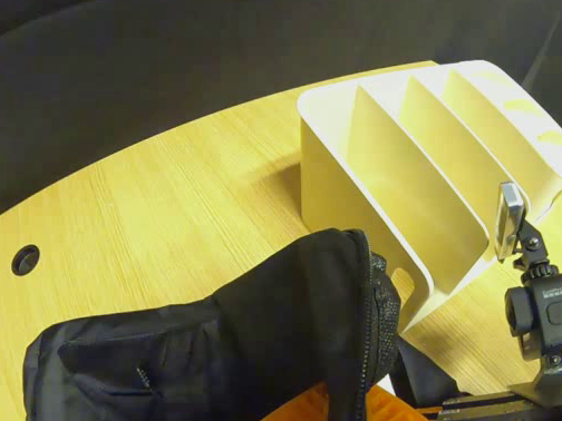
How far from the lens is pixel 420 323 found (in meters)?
0.37

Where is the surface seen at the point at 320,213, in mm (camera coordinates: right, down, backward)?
(45, 3, -404)

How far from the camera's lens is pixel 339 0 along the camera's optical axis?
20.26 inches

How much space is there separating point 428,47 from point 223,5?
1.509 feet

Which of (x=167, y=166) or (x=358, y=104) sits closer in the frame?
(x=358, y=104)

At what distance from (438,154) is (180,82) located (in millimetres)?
413

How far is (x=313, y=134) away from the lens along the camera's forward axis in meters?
0.33

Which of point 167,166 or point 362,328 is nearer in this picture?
point 362,328

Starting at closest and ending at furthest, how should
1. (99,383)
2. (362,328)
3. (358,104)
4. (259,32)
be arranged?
(362,328) → (99,383) → (358,104) → (259,32)

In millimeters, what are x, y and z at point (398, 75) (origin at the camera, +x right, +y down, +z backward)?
(133, -190, -387)

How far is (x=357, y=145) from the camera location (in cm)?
40.8

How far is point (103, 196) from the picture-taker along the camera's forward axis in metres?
0.53

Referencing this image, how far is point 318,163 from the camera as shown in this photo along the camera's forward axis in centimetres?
35.1

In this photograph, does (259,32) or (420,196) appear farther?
(259,32)

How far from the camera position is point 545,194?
357mm

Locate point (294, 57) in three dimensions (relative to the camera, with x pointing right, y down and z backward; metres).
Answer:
(0.014, -0.319, -0.600)

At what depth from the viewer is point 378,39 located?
0.62 meters

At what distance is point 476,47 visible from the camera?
652mm

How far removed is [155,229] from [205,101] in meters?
0.28

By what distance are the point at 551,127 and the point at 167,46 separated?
559 mm

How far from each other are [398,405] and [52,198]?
628 mm

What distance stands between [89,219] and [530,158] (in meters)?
0.62

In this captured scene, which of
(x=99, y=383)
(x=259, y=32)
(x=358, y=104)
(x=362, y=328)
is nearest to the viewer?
(x=362, y=328)
